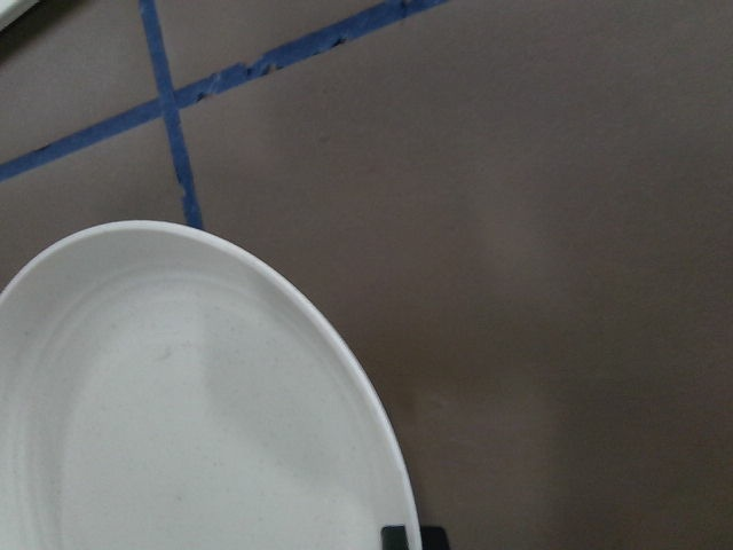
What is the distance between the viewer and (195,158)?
265 millimetres

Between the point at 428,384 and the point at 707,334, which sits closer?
the point at 707,334

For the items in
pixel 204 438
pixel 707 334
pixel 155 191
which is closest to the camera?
pixel 707 334

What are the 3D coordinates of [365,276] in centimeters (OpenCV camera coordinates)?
(-0.1, 0.2, 23.5)

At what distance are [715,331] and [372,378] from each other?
0.437 feet

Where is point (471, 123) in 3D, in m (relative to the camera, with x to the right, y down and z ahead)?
(0.041, -0.060, 0.212)

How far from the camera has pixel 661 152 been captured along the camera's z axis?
0.617ft

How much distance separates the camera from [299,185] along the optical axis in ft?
0.799

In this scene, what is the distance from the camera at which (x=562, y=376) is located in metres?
0.207

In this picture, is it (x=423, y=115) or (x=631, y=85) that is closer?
(x=631, y=85)

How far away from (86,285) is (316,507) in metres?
0.128

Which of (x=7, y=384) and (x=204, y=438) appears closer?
(x=204, y=438)

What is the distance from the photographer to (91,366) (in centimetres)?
22.9

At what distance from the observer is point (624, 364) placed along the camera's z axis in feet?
0.651

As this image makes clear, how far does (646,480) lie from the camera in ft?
0.652

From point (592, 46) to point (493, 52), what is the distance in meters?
0.036

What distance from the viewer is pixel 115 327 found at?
22.3 centimetres

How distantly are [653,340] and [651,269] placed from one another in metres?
0.026

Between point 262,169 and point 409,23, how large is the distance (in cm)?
9.1

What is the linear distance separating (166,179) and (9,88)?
0.131 meters

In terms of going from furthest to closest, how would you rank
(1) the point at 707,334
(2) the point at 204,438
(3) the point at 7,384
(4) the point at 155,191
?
1. (4) the point at 155,191
2. (3) the point at 7,384
3. (2) the point at 204,438
4. (1) the point at 707,334

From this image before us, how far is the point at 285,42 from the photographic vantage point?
0.241m

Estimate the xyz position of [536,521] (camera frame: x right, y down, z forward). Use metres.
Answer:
(0.069, 0.101, 0.215)
